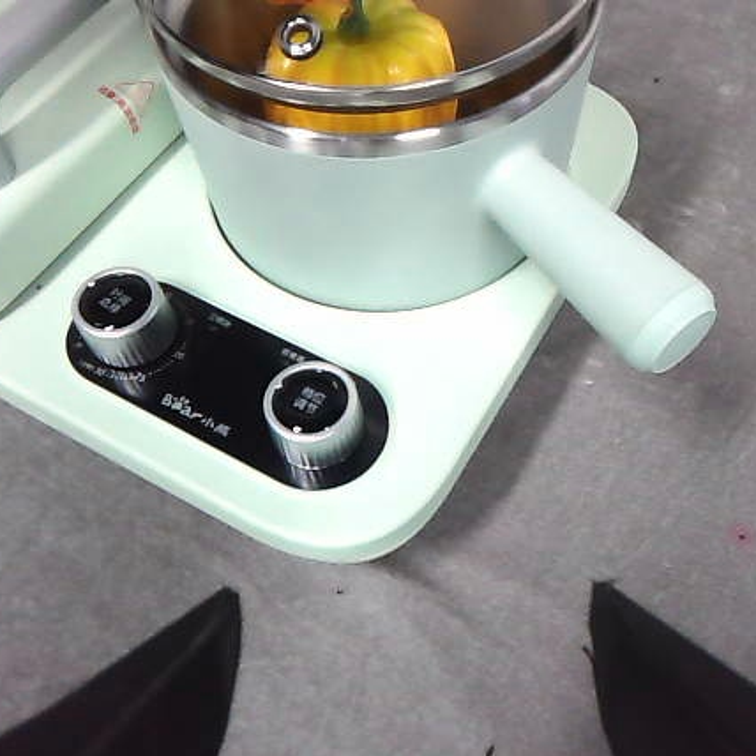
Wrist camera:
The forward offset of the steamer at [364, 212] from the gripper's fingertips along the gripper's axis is seven inches.
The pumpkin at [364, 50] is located ten inches from the end effector's fingertips.
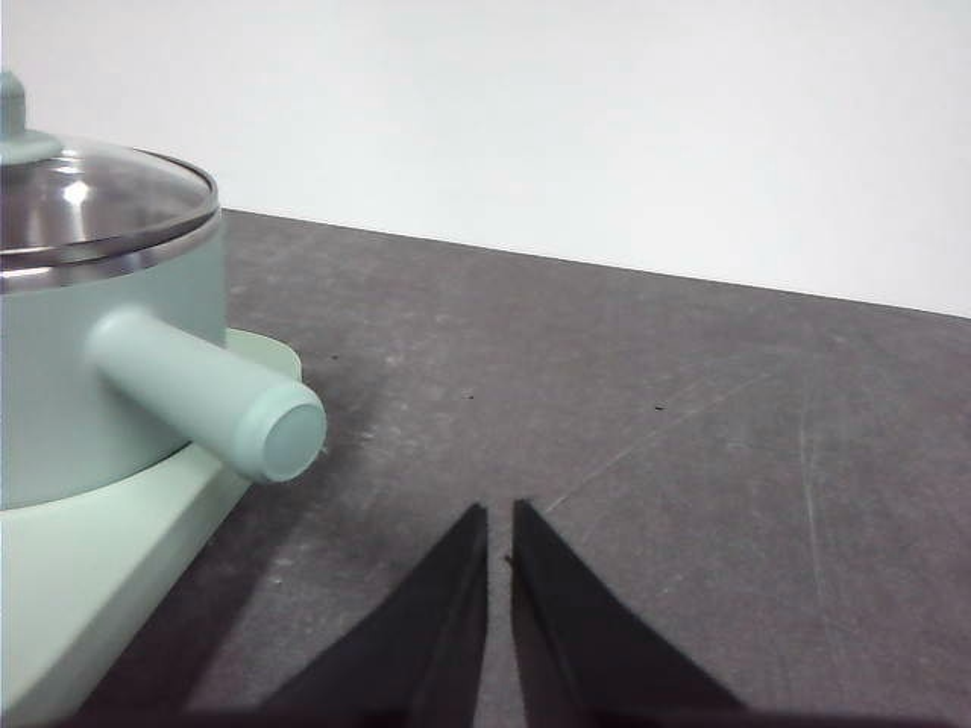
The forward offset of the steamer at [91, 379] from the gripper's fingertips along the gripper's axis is four inches.
